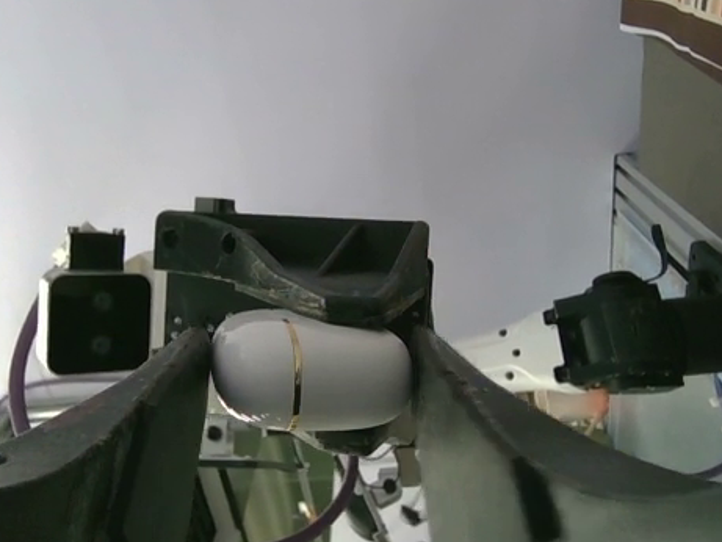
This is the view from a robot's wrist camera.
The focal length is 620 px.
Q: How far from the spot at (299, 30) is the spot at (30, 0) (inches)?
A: 11.9
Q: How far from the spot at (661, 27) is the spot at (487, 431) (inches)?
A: 24.2
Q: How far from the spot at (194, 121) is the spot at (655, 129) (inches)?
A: 19.9
